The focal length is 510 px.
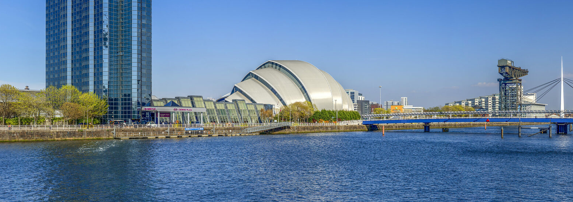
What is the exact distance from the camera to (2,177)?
32.3 meters

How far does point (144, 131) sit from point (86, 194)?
5176 cm

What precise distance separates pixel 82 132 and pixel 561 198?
63.1 m

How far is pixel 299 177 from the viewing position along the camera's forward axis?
34.0 m

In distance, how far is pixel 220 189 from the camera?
28.3 metres

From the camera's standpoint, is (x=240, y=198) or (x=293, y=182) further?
(x=293, y=182)

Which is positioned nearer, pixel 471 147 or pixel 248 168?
pixel 248 168

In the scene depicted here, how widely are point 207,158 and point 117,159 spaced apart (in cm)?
766

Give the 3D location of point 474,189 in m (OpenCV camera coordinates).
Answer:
(10.48, 4.95, 28.83)

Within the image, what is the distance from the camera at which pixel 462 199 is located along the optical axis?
2575cm

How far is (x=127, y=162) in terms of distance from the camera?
4190cm

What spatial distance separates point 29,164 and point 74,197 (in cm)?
1618

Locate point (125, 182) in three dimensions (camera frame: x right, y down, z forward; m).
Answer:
(-9.78, 4.94, 31.06)

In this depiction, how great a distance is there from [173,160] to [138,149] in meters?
13.1

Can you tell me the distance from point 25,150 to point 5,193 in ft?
89.9

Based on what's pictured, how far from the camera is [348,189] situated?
29.2 meters

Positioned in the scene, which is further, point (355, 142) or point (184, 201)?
point (355, 142)

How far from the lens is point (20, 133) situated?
6633cm

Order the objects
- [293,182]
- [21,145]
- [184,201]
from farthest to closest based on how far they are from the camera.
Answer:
[21,145] > [293,182] > [184,201]

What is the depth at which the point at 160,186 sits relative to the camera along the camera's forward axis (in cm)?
2953

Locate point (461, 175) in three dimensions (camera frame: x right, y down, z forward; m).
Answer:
(11.84, 5.07, 35.00)

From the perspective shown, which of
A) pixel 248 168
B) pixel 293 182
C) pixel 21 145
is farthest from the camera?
pixel 21 145

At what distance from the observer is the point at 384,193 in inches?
1095
